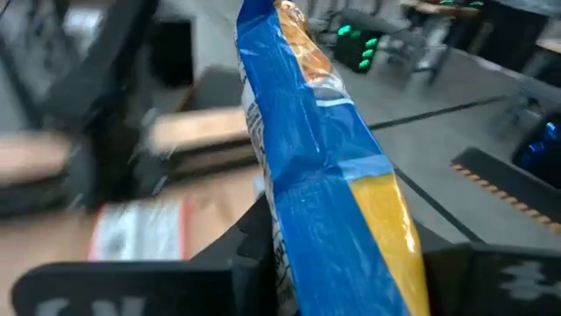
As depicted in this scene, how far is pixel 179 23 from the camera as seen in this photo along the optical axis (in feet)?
6.775

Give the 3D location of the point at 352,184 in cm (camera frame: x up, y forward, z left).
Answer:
(-0.6, 6.4, -1.7)

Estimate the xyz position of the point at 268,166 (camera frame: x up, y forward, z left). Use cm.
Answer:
(-0.2, 7.5, 0.3)

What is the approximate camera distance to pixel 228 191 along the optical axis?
457 millimetres

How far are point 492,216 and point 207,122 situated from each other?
1879 millimetres

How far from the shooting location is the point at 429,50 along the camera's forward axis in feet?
9.718

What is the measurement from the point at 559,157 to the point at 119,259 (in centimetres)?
270.5

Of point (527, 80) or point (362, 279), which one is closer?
point (362, 279)

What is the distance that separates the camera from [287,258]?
6.1 cm

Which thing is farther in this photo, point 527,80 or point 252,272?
point 527,80

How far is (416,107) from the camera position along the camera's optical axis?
2.716m

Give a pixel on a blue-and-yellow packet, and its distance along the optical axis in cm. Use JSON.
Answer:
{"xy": [324, 175], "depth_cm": 6.6}

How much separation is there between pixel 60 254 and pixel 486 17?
4.878m

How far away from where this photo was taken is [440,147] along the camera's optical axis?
7.305ft

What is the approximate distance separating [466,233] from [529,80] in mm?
1483

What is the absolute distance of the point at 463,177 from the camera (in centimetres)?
196.5

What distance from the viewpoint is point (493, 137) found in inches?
97.85

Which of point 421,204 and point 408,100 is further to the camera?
point 408,100
